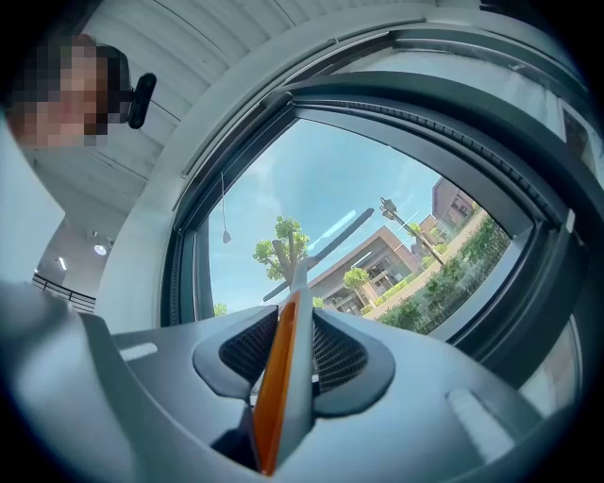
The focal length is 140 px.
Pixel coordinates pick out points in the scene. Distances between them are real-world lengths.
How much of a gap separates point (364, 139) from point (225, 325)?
1.344ft

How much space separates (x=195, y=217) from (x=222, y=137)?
16.31 inches

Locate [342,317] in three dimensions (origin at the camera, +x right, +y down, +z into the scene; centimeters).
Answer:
(2.7, 4.9, 8.0)

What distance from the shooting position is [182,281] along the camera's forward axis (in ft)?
1.550

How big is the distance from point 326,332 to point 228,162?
64.7 centimetres

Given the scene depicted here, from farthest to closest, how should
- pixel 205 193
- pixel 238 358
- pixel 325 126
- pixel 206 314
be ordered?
pixel 205 193
pixel 206 314
pixel 325 126
pixel 238 358

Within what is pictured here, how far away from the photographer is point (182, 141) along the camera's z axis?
2.804 feet

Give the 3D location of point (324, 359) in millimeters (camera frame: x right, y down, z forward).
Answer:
(16, 78, 75)

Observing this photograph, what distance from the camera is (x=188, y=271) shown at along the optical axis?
0.523 m

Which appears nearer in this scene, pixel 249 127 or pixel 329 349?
pixel 329 349

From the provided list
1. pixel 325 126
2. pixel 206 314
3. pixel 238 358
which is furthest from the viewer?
pixel 206 314

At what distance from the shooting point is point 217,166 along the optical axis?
1.699ft

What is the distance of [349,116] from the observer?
26.0cm

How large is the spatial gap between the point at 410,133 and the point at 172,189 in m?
1.269

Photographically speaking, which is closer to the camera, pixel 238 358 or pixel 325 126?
pixel 238 358

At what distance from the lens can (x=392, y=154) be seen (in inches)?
9.27

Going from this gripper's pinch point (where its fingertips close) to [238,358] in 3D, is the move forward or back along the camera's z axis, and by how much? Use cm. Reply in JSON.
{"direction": "back", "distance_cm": 4.9}

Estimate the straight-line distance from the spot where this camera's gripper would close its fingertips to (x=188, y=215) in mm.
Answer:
743

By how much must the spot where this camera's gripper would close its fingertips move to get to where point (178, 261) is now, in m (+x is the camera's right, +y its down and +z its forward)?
(-0.520, 0.046, 0.407)

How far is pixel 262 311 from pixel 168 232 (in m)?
0.850

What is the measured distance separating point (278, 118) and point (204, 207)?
511 millimetres

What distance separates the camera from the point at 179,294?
17.03 inches

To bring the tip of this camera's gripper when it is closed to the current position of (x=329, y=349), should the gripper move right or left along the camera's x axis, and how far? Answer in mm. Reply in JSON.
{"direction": "right", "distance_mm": 25}

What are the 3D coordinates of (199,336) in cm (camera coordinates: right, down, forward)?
(-4.4, 4.3, 4.8)

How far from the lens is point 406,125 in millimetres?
163

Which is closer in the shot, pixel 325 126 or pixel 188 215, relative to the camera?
pixel 325 126

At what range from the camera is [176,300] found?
41.1 cm
